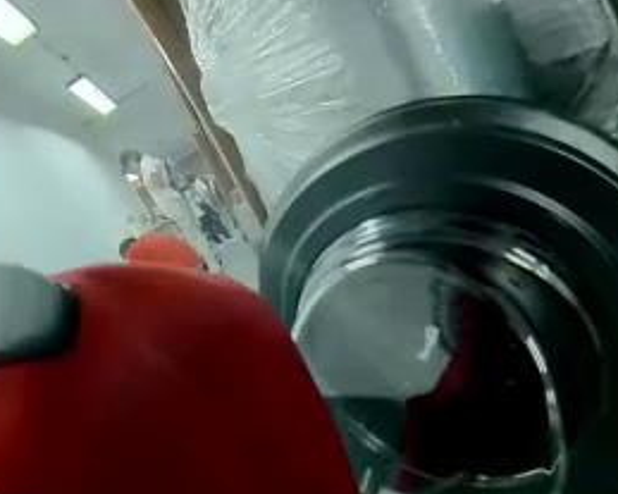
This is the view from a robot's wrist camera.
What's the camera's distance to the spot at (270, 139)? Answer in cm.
60.4
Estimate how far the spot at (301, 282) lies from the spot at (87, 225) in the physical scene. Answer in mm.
2946
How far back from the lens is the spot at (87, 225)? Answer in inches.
106.0
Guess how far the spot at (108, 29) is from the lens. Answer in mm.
2745
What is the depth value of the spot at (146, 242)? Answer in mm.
2556
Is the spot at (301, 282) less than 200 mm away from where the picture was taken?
no
